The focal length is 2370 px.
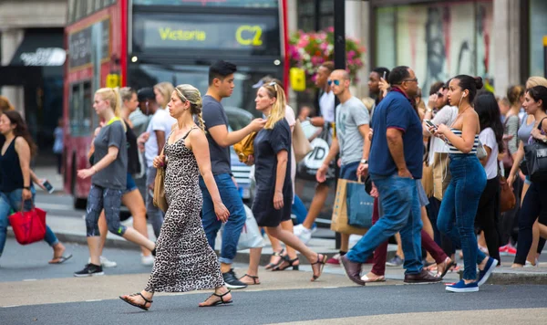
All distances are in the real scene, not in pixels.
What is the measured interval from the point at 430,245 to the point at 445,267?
44 centimetres

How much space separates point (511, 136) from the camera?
2437 cm

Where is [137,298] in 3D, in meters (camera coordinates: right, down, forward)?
(-0.93, 0.92, 16.12)

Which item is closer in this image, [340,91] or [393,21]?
[340,91]

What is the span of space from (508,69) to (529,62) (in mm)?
518

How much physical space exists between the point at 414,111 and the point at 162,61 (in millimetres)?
14987

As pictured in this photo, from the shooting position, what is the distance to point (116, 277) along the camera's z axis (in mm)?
21562

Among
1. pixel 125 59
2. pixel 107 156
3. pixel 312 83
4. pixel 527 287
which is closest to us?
pixel 527 287

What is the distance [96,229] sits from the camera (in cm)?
2202

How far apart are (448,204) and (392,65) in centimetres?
4322

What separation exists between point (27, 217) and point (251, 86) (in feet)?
31.6

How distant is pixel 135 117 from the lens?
31.3 m

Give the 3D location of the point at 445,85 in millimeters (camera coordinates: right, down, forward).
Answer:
(1512, -678, 20844)

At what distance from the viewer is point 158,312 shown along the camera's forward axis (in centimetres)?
1642

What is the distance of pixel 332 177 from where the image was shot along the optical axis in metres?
27.3

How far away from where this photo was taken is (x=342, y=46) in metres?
23.9

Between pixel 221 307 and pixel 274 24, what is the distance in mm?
17188

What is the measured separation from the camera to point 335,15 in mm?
24219

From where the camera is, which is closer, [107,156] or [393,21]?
[107,156]

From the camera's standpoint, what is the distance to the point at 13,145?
78.9ft

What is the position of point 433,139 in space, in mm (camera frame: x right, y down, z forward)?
(1427, -207, 21141)

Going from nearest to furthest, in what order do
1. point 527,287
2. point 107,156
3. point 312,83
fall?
point 527,287 < point 107,156 < point 312,83

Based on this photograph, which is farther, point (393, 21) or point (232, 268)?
point (393, 21)
